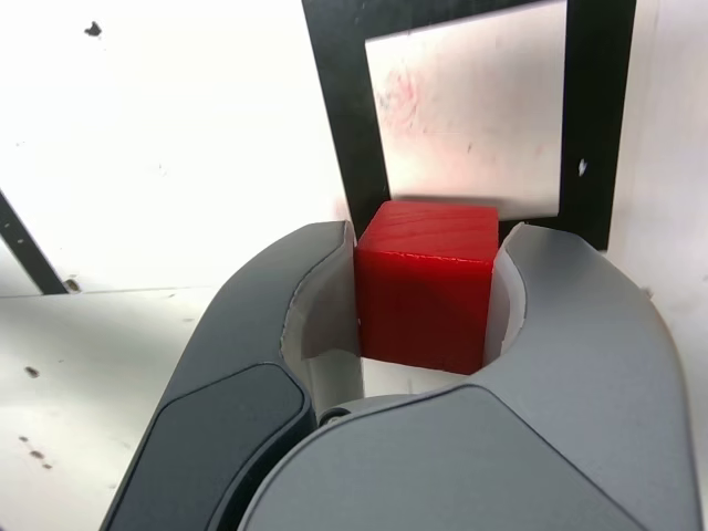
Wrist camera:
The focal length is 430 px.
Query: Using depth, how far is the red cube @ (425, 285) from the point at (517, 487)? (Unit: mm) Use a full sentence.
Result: The Euclidean distance from the red cube @ (425, 285) to the point at (517, 487) measures 72 mm.
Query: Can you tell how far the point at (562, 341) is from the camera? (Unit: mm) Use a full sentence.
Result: Measured from the camera, the point at (562, 341) is 70 mm away.
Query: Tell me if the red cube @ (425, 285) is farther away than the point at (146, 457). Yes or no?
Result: Yes
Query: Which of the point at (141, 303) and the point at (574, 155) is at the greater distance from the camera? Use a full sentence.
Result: Of the pair the point at (141, 303) and the point at (574, 155), the one farther out is the point at (141, 303).
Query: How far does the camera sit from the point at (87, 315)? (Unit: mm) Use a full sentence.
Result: The point at (87, 315) lies at roughly 246 mm from the camera.
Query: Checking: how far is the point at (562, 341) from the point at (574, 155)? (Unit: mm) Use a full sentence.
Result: The distance separating the point at (562, 341) and the point at (574, 155) is roughly 103 mm.
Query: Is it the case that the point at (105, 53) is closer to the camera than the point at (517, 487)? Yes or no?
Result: No
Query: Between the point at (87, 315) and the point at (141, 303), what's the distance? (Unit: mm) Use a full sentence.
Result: The distance of the point at (87, 315) from the point at (141, 303) is about 41 mm.
